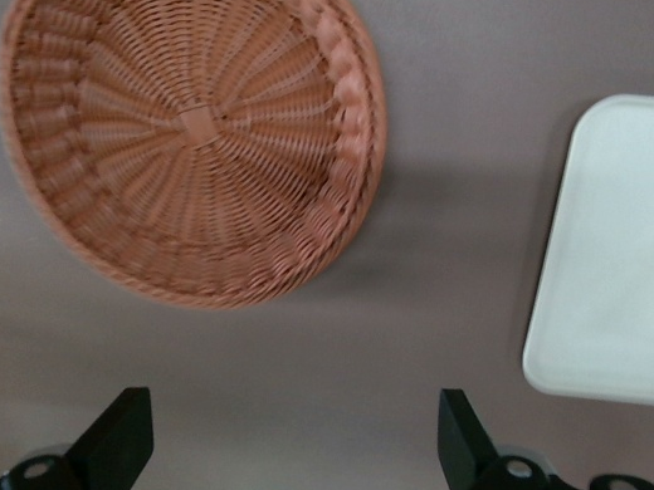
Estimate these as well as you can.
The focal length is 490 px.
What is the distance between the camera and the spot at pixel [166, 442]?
Approximately 52.6 cm.

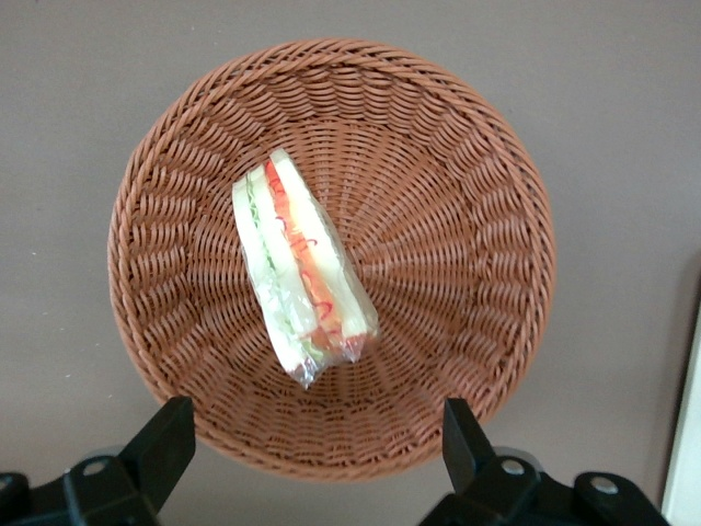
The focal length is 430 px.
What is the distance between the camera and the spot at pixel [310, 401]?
Approximately 33.2 cm.

